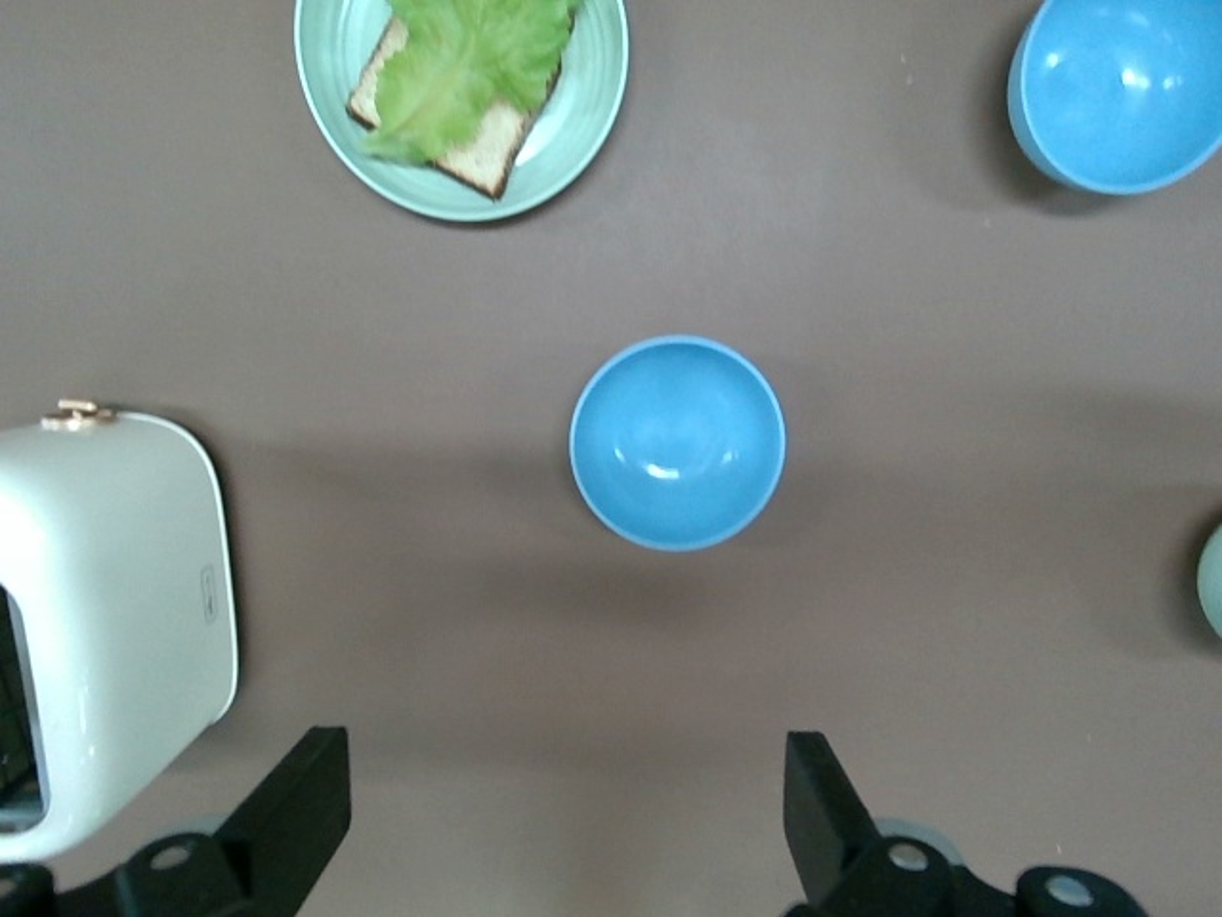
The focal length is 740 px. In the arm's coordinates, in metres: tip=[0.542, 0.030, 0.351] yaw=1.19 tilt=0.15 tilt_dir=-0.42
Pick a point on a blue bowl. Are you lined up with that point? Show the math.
Blue bowl: at (676, 438)
Spot straight below the gripper: (603, 443)
Gap right in the image ≈ 0.049 m
Gap up in the image ≈ 0.000 m
Image right, in the arm's axes = (cos(yaw), sin(yaw)) = (cos(1.19), sin(1.19)) = (0.372, 0.928)
Image up, in the arm's axes = (-sin(yaw), cos(yaw)) = (-0.928, 0.372)
Move = gap right × image right + gap up × image up = 0.049 × (0.372, 0.928) + 0.000 × (-0.928, 0.372) = (0.018, 0.045) m
Goal = tip + move = (0.542, 0.030) + (0.018, 0.045) = (0.560, 0.075) m
Length of the move = √(0.018² + 0.045²) = 0.048 m
Lined up (within 0.02 m)? 0.048 ≥ 0.02, so no
